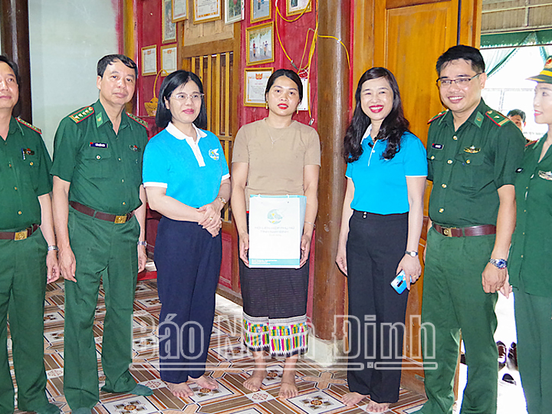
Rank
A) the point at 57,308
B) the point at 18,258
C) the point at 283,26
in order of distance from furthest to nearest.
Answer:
the point at 57,308
the point at 283,26
the point at 18,258

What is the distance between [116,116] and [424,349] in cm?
188

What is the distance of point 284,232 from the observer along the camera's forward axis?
8.95 feet

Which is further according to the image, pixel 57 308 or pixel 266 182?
pixel 57 308

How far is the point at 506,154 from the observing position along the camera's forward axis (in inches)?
87.7

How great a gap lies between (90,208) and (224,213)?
201 cm

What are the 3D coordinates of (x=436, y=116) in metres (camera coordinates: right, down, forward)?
(0.75, -0.43, 2.58)

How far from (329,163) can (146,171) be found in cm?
106

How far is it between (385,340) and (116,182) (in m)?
1.51

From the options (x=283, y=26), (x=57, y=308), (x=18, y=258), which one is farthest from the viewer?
(x=57, y=308)

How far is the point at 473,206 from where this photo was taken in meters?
2.33

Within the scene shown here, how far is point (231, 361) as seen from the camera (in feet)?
11.1

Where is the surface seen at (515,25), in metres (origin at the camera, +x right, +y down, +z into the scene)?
(2.94, -2.23, 6.77)

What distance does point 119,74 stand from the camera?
2567mm

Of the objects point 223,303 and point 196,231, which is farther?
point 223,303

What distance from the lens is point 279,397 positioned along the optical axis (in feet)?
9.63

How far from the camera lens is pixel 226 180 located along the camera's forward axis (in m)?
2.87

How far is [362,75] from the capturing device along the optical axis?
279 cm

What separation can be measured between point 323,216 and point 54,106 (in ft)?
12.2

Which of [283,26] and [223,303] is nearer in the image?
[283,26]

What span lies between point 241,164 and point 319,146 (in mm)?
414

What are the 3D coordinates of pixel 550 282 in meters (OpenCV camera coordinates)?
(0.98, 0.27, 1.97)

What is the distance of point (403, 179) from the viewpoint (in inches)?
99.9
